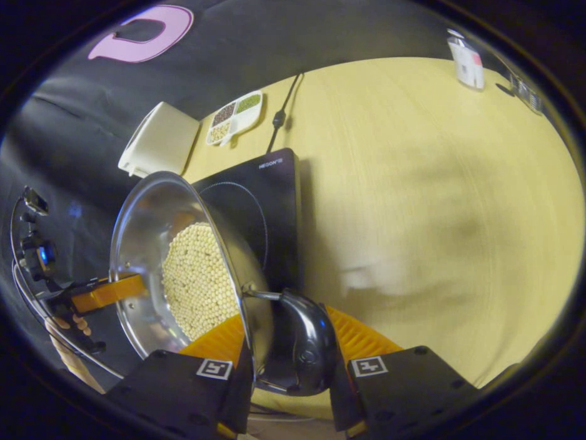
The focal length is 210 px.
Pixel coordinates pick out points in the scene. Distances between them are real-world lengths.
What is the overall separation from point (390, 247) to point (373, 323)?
104 millimetres

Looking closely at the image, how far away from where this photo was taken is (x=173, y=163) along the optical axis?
1.400 ft

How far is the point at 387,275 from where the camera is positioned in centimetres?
20.1

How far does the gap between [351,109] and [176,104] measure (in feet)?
1.631

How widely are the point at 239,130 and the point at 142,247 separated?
1.029ft

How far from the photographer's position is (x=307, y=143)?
30.5 cm

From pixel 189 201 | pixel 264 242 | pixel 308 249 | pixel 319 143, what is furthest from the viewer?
pixel 319 143

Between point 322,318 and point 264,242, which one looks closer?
point 322,318

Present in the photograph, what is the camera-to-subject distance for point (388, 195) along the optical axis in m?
0.225

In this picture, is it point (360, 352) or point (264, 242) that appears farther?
point (264, 242)

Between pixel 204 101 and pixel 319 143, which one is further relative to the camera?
pixel 204 101

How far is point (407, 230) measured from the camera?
20.3cm

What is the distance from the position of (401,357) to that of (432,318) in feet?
0.530

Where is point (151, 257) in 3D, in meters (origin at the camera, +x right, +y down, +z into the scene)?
(-0.212, 0.063, 0.242)

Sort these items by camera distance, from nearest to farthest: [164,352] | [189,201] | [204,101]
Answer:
[164,352]
[189,201]
[204,101]

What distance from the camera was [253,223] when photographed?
0.244 meters

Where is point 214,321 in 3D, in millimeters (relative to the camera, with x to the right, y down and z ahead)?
(-91, 133, 192)

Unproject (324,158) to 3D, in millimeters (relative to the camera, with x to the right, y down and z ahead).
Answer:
(47, -104, 282)

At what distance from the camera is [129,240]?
21.7cm

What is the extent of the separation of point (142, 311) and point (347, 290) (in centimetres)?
30.1

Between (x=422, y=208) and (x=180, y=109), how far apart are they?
0.662 meters

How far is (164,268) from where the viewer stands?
249 millimetres

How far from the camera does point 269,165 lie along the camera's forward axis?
0.837 ft
